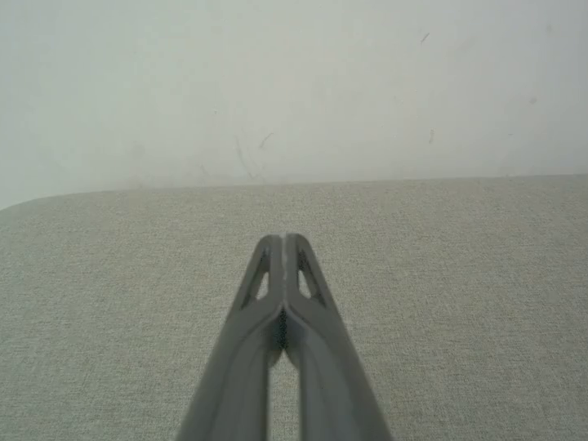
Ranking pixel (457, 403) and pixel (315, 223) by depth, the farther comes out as pixel (315, 223).
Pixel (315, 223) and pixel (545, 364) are 19.1 centimetres apart.
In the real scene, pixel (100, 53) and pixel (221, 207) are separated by 27.3 centimetres, point to point.
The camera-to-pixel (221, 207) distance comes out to 38.7 centimetres.
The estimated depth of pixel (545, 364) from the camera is 22.6 centimetres.
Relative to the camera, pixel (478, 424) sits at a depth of 20.5 centimetres.
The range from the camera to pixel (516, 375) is 22.2 centimetres.
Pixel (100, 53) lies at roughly 47.7 centimetres from the camera.
